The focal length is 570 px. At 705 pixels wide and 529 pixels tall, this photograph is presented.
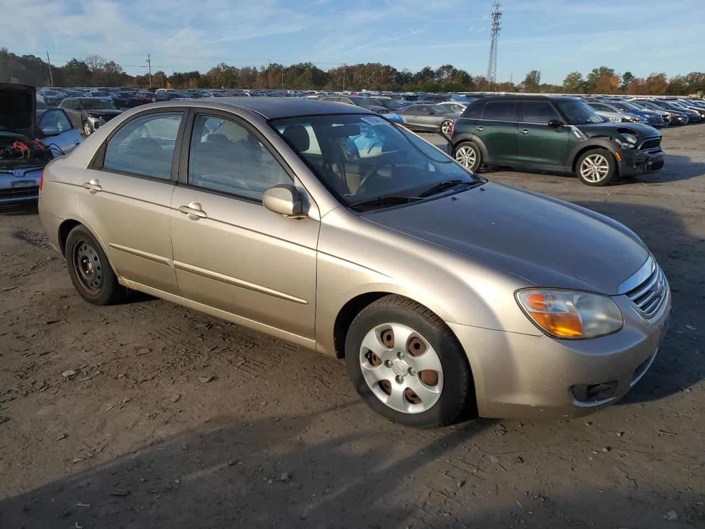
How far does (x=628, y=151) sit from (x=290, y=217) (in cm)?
979

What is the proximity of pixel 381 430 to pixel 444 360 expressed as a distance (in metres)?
0.58

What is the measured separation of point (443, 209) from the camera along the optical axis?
342cm

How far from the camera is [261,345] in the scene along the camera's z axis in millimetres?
4113

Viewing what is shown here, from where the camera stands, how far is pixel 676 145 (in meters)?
20.3

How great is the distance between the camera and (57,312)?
15.6 ft

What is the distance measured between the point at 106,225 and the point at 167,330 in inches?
36.5

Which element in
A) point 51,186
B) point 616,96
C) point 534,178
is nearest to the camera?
point 51,186

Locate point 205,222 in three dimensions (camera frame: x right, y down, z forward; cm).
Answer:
(-95, -27, 365)

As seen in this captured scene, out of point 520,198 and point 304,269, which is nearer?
point 304,269

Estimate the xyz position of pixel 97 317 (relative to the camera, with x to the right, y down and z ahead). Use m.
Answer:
(-2.09, 0.43, 4.64)

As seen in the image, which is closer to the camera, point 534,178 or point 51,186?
point 51,186

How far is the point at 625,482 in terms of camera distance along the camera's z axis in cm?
265

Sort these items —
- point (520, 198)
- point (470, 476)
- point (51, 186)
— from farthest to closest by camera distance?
point (51, 186) → point (520, 198) → point (470, 476)

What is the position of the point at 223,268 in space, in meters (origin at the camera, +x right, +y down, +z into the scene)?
(-0.83, 0.02, 3.62)

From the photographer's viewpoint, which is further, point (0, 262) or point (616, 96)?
point (616, 96)

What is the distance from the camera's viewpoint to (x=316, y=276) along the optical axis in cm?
319

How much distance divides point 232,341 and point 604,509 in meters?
2.67

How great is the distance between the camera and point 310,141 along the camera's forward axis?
3.64m

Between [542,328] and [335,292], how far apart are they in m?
1.11

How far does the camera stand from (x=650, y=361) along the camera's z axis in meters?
3.02

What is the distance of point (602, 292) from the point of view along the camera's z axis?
279cm

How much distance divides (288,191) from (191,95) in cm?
4448
